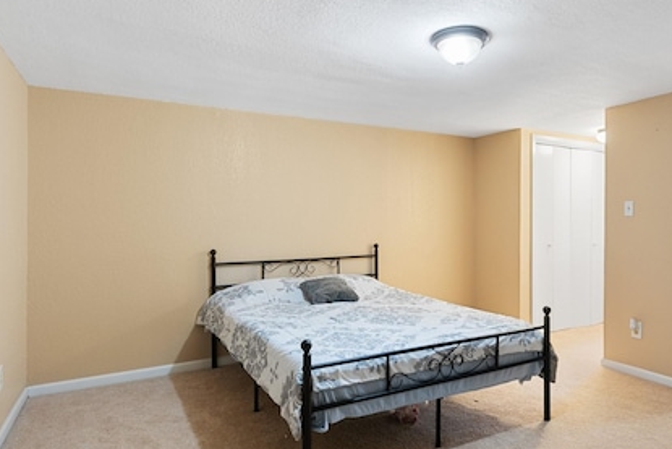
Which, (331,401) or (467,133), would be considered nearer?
(331,401)

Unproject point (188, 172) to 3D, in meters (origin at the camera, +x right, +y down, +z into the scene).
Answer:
(-1.19, -0.43, 4.19)

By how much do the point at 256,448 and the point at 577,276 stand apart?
13.5 feet

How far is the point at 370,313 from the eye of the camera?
350 cm

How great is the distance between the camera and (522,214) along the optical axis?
15.9 ft

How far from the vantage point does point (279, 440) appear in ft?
9.34

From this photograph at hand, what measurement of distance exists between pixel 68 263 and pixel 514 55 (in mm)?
3452

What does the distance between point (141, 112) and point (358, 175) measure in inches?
77.5

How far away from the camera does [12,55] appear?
10.2 feet

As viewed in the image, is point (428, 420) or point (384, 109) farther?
point (384, 109)

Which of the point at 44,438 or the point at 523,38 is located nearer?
the point at 523,38

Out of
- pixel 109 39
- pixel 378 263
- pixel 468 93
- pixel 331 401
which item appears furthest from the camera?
pixel 378 263

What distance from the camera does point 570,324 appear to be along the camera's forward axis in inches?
206

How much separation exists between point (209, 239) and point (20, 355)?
1.47 meters

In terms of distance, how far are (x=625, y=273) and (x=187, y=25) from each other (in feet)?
11.9

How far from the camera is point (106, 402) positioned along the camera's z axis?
3.58 metres

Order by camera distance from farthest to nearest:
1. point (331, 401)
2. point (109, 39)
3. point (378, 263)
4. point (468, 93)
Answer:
point (378, 263) → point (468, 93) → point (109, 39) → point (331, 401)

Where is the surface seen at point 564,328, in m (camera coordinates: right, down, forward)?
(2.58, 1.17, 5.19)

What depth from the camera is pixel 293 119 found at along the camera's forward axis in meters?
4.55

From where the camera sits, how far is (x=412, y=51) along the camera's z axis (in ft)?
8.98

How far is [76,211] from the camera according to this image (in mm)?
3877

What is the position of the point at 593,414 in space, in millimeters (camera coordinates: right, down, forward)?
(1667, 1226, 2966)

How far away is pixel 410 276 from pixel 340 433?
2.46 m
